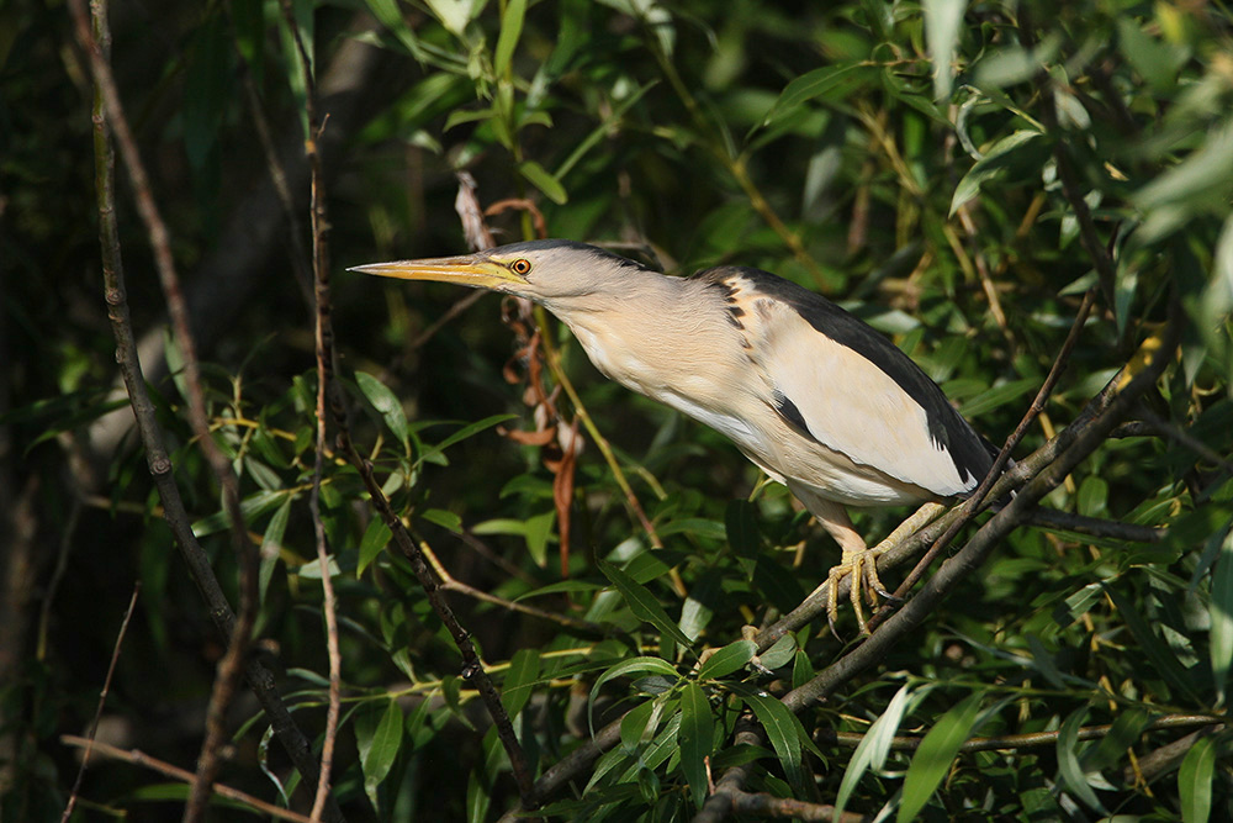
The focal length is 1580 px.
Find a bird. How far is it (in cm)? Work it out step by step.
Pixel: (751, 378)
Endpoints: (352, 269), (973, 486)
Size in the image = √((973 − 352)² + (486 − 269)²) = 658 px
Actual size ≈ 25.0 cm
Distance from the camera = focal length × actual size / size in the image = 1580 × 25.0 / 658 = 60.0 cm
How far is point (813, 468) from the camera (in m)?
0.593
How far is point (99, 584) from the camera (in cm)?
74.0
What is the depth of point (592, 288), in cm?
61.6
